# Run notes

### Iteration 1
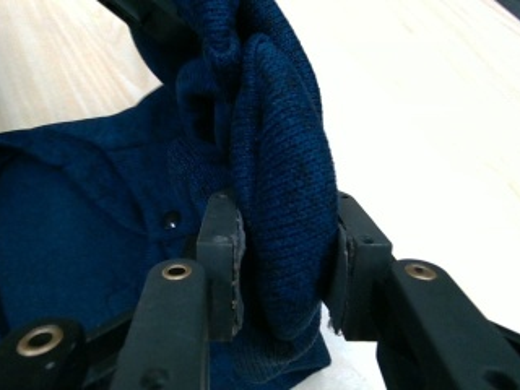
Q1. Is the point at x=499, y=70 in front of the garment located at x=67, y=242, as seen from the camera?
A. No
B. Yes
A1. A.

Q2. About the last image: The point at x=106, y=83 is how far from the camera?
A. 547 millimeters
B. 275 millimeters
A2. B.

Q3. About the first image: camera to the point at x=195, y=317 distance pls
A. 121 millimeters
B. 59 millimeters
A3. B.


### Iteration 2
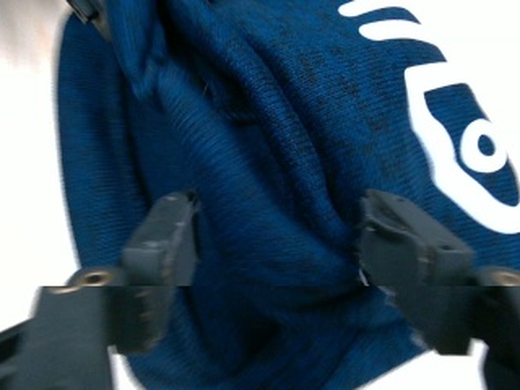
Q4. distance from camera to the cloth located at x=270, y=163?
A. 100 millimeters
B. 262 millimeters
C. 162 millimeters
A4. A.

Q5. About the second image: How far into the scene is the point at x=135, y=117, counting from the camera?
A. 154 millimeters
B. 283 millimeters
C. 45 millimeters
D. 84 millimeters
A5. A.

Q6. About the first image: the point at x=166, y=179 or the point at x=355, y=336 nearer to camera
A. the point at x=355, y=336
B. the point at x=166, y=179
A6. A.

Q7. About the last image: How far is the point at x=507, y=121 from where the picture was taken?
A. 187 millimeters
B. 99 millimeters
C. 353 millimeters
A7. A.

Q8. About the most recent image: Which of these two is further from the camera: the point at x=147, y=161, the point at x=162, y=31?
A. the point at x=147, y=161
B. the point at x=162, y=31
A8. A.

